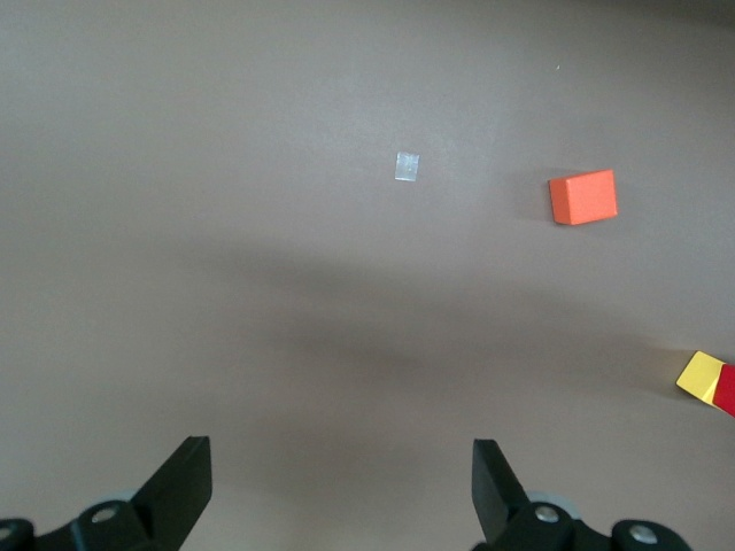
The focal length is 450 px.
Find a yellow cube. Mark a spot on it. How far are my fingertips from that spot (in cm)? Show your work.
Where the fingertips would meet: pixel (343, 448), depth ~ 16.4 cm
Yellow cube: pixel (701, 375), depth ~ 52.5 cm
Forward = object depth - fingertip depth = 52.5 - 16.4 = 36.1 cm
Right of the fingertips ~ 40.3 cm
Down from the fingertips ~ 5.1 cm
Distance = sqrt(forward**2 + right**2 + down**2) = sqrt(36.1**2 + 40.3**2 + 5.1**2) = 54.3 cm
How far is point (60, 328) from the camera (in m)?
0.54
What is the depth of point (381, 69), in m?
0.48
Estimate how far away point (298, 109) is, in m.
0.49
